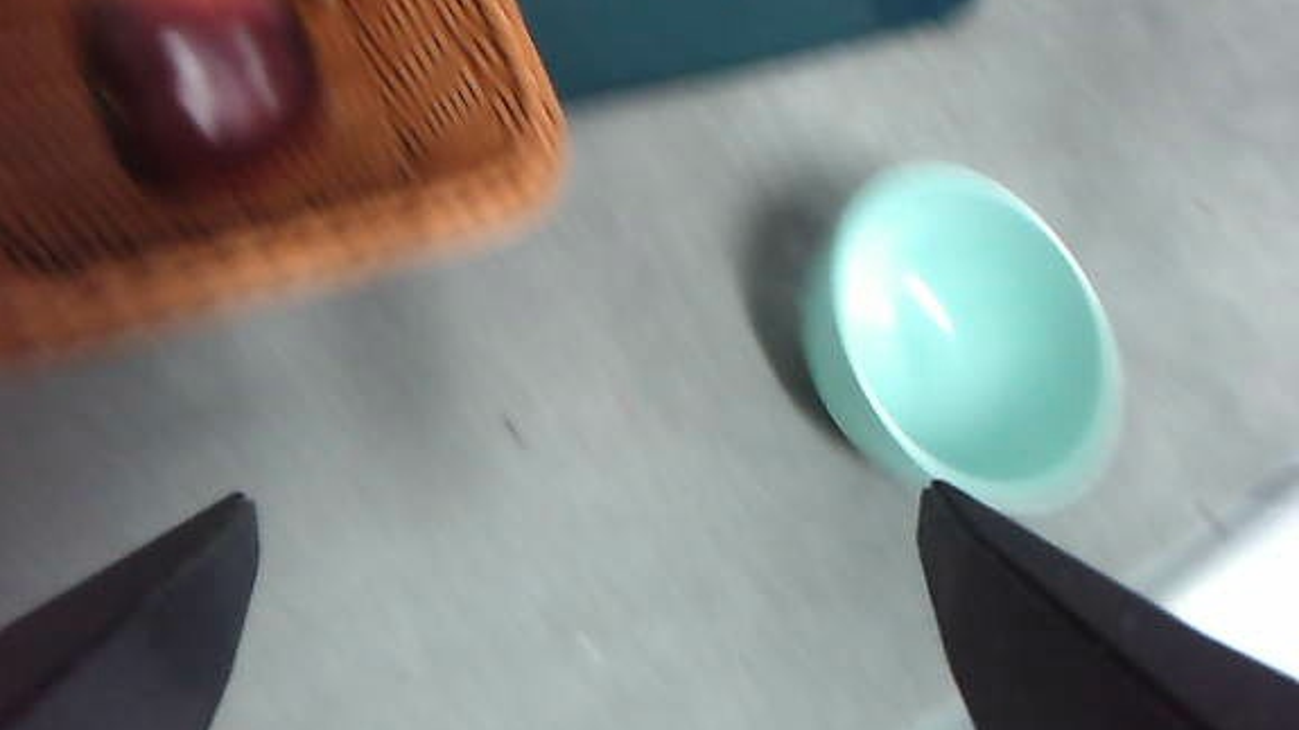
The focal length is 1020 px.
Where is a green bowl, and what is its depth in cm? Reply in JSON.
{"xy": [954, 324], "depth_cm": 42.5}
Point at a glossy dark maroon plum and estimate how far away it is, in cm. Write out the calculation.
Pixel: (197, 48)
Edges: (100, 100), (304, 32)
Span in the image = sqrt((304 - 100)^2 + (100 - 32)^2) = 215 px
True span: about 5.9 cm
Depth = focal length * true span / span in the image = 1020 * 5.9 / 215 = 28.0 cm
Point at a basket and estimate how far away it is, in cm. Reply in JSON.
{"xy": [12, 245], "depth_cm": 30.3}
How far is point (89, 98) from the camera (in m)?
0.323
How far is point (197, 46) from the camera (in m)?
0.285
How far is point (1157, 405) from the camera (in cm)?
46.8
